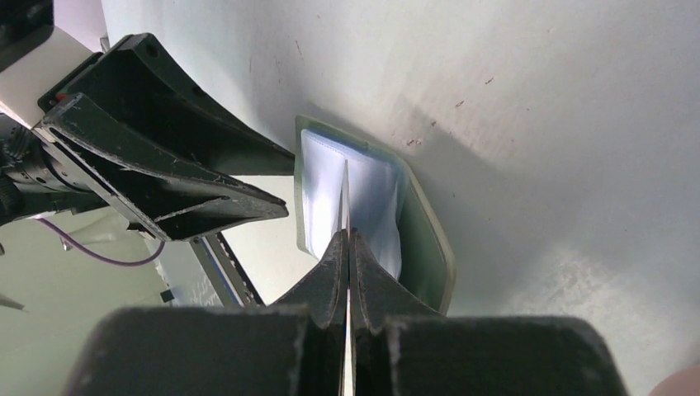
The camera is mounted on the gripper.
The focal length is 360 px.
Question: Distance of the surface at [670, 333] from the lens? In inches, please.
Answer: The camera is 4 inches from the surface at [670, 333].

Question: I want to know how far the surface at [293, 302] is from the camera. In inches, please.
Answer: Approximately 3 inches.

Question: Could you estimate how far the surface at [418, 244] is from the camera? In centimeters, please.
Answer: Estimated at 17 centimeters.

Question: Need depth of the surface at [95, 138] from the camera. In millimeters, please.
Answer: The depth is 169 millimeters.

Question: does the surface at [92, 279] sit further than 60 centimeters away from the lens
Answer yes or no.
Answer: yes

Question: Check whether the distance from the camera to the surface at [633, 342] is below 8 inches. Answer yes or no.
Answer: yes

